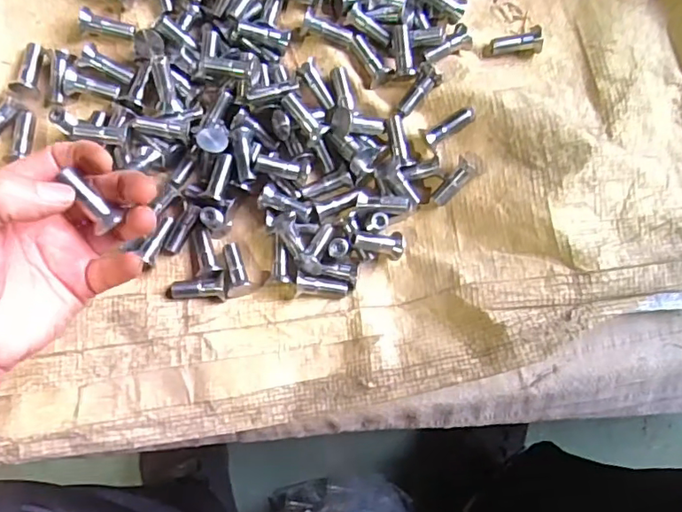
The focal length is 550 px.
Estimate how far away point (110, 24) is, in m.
0.370
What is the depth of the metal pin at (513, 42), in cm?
39.4
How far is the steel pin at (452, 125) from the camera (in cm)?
36.9
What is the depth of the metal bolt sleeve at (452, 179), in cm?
37.4
